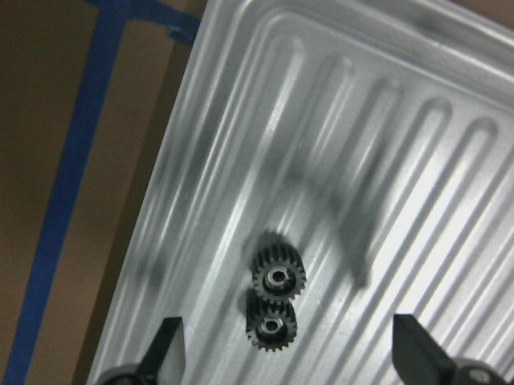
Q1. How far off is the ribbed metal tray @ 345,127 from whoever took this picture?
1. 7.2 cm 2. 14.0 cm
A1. 2

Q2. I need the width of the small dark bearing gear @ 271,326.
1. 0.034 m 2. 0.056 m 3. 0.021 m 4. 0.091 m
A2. 3

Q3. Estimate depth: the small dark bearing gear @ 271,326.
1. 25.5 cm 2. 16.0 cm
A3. 2

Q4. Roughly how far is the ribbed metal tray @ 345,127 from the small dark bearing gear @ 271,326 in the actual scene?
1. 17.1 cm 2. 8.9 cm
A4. 2

